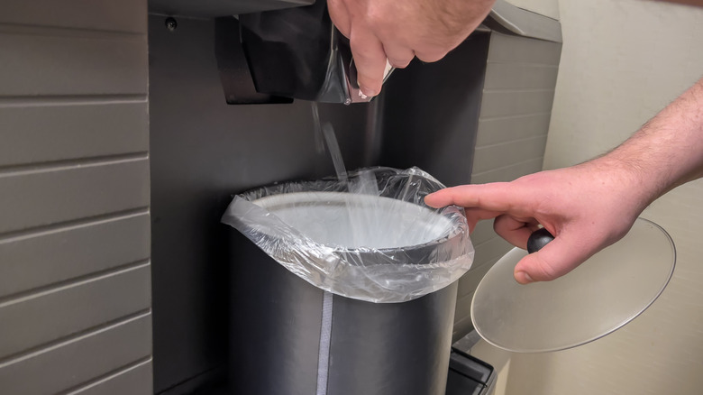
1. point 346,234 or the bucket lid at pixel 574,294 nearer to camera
The bucket lid at pixel 574,294
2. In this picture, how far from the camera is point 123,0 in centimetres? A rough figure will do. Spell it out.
Forty-two centimetres
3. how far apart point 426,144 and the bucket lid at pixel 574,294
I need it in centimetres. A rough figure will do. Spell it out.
Twenty-eight centimetres
